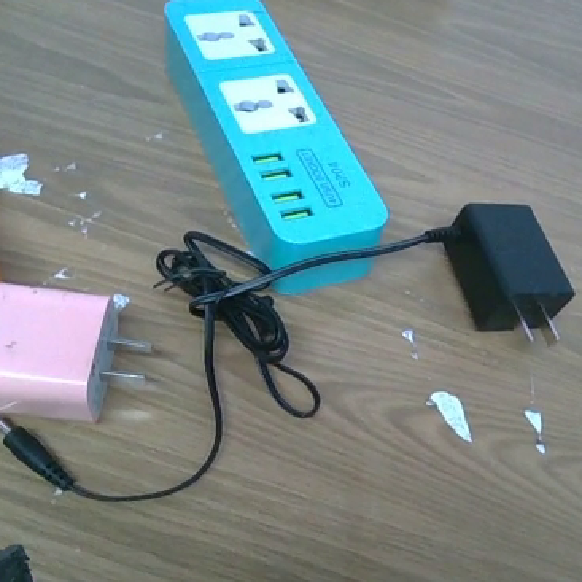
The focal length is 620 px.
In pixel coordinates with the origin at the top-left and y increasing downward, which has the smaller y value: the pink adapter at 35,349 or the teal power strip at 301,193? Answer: the teal power strip
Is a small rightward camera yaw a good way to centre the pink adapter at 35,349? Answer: no
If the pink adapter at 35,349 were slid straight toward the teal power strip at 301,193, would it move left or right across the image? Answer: right
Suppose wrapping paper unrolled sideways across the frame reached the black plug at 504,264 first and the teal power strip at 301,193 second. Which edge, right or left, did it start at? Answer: right
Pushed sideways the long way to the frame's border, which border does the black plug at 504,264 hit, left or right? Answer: left
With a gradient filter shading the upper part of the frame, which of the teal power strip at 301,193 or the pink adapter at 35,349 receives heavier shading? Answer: the teal power strip
